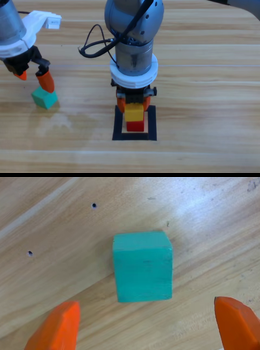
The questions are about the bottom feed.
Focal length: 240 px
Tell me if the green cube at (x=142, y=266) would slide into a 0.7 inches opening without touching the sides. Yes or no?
No
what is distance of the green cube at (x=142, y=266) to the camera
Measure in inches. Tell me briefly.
Roughly 6.3 inches from the viewpoint.
